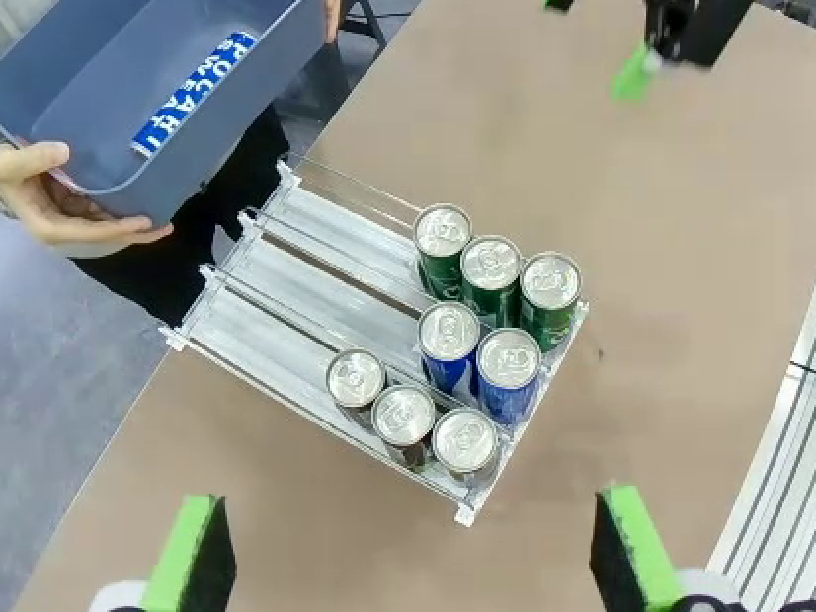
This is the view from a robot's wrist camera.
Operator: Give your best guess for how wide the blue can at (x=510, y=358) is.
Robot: 0.047 metres, roughly.
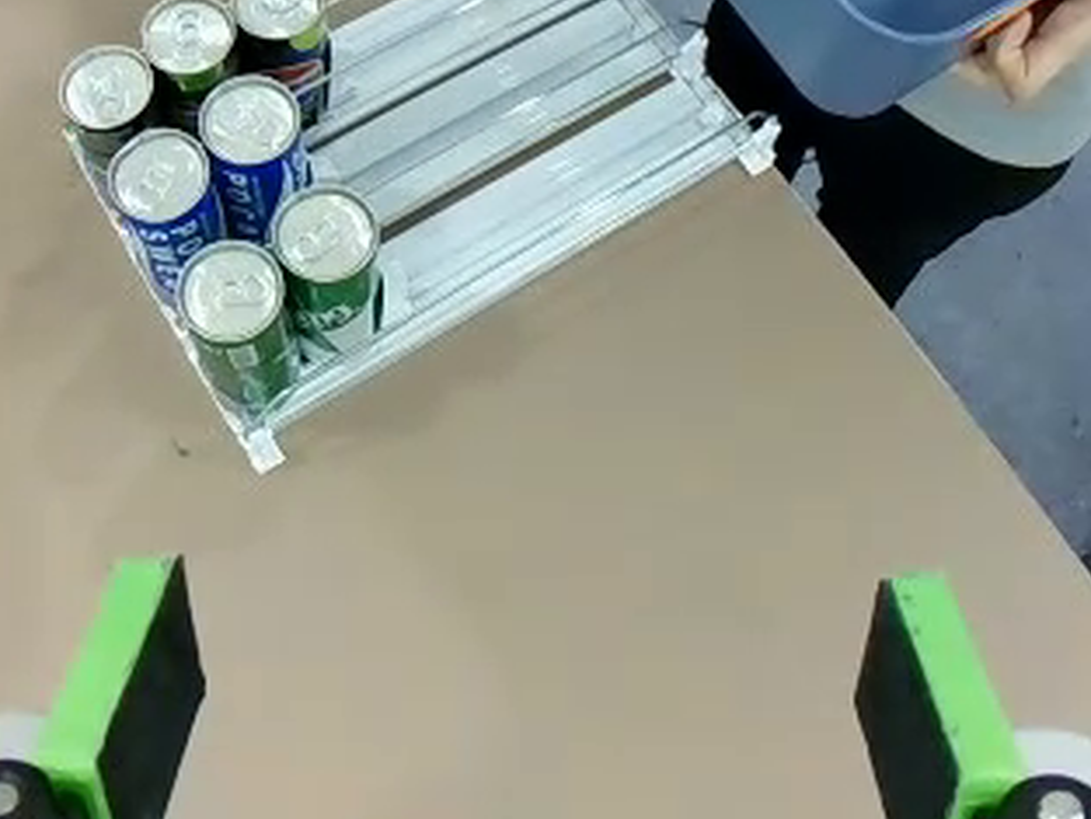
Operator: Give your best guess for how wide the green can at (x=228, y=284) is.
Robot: 0.045 metres, roughly.
